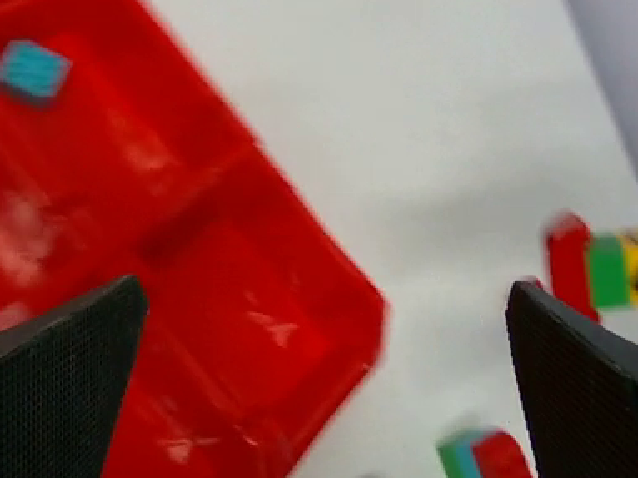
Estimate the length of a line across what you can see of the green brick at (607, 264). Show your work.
Physical size ~ 3.8 cm
Edges: (603, 235), (613, 307)
Apparent size = sqrt((613 - 603)**2 + (307 - 235)**2) = 73 px
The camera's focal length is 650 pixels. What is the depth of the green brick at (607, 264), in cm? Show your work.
Distance = focal length * physical size / apparent size = 650 * 3.8 / 73 = 33.8 cm
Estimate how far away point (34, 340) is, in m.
0.103
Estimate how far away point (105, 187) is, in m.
0.427
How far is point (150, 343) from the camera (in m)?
0.353
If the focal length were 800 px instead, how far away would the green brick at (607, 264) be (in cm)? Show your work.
Distance = focal length * physical size / apparent size = 800 * 3.8 / 73 = 41.6 cm
